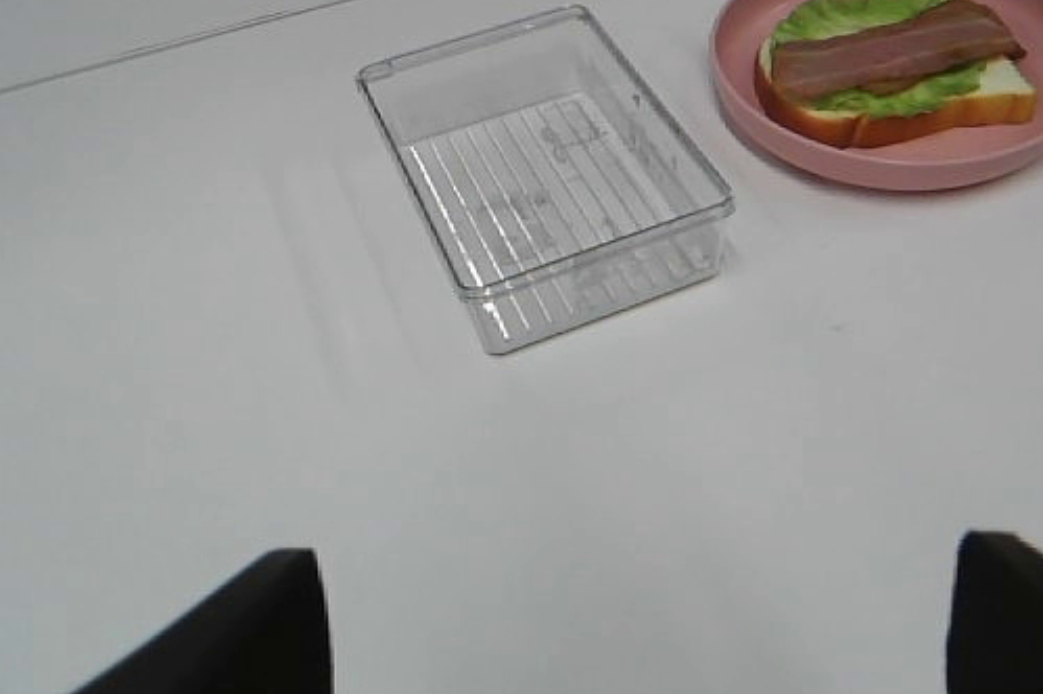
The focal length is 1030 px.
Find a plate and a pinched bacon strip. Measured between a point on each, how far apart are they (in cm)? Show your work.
Plate: at (958, 157), depth ≈ 54.0 cm
Pinched bacon strip: at (889, 57), depth ≈ 55.6 cm
Difference in the image plane ≈ 6.5 cm
Depth difference = 55.6 − 54.0 = 1.6 cm
Distance = √(difference in the image plane² + depth difference²) = √(6.5² + 1.6²) = 6.7 cm
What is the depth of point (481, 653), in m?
0.38
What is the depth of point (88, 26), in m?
0.68
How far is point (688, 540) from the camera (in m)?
0.41
